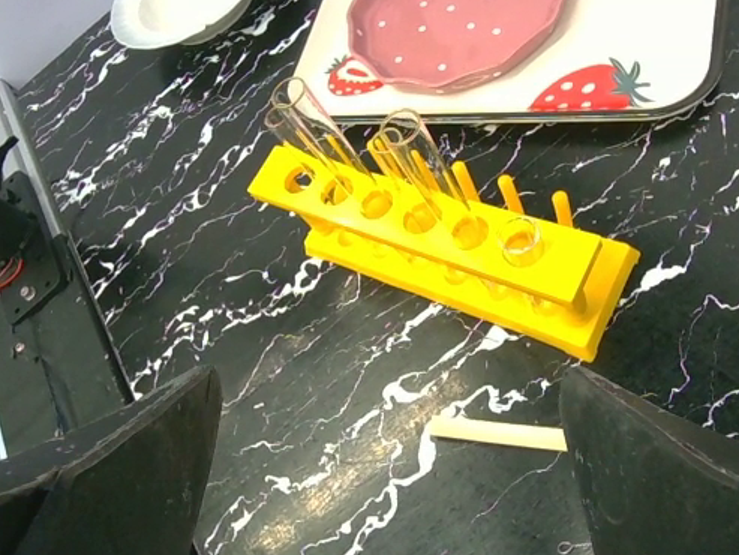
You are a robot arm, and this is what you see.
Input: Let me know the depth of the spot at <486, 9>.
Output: ~49.5 cm.
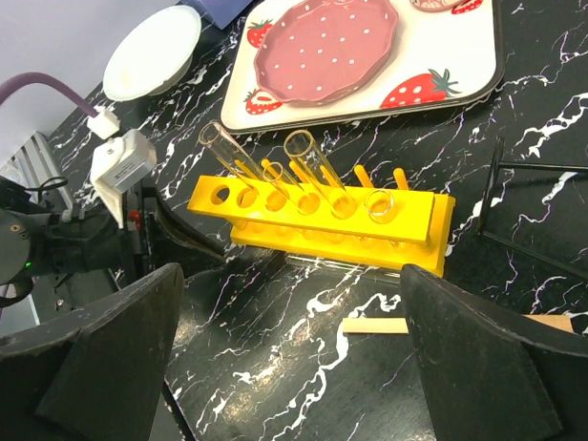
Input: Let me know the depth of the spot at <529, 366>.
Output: ~6.7 cm.
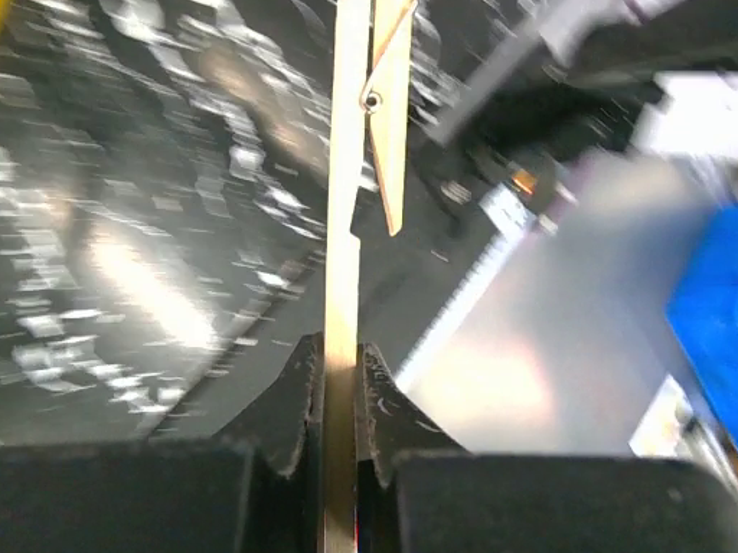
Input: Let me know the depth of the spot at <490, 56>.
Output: ~50.3 cm.
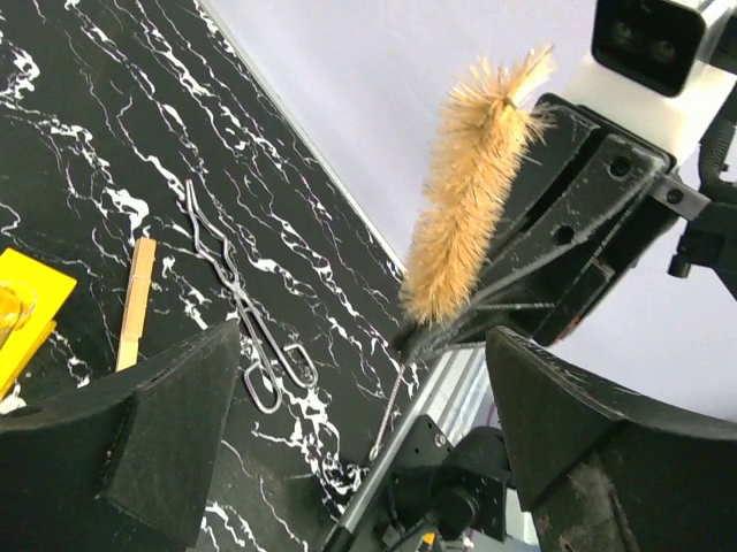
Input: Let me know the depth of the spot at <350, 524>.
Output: ~42.4 cm.
